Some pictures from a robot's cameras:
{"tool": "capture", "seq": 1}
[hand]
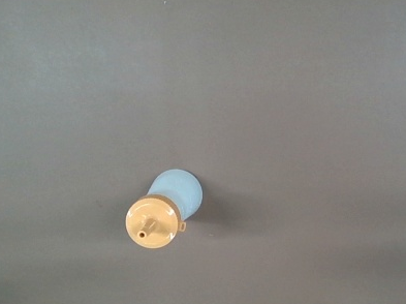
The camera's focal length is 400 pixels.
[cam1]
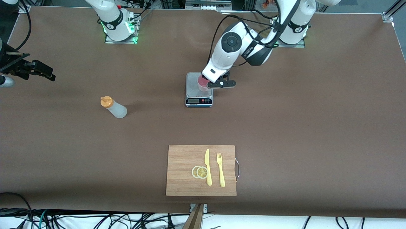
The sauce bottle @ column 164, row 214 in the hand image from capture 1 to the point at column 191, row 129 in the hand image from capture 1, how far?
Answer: 17.9 cm.
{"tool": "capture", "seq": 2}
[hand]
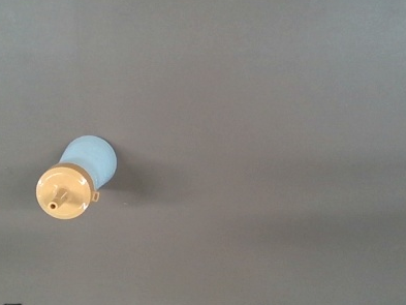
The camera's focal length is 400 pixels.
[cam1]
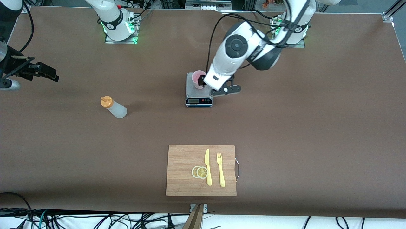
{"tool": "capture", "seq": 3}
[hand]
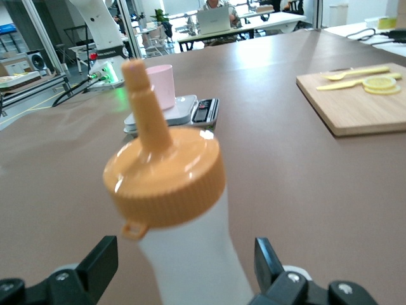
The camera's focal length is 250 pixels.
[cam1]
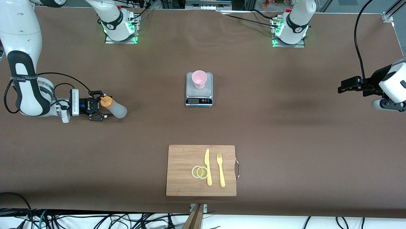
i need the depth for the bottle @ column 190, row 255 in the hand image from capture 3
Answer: 10.3 cm.
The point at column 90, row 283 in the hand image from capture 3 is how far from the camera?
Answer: 11.5 cm.
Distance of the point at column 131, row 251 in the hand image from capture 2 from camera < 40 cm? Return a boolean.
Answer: False
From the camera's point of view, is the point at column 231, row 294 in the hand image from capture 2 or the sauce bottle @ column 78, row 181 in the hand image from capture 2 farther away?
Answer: The point at column 231, row 294 in the hand image from capture 2.
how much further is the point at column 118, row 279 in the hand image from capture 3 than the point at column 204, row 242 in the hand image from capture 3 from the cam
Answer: 13.6 cm.
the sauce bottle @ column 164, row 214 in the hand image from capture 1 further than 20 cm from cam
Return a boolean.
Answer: True
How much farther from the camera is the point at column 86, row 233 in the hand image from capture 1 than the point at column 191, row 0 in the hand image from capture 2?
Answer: 8.9 cm.
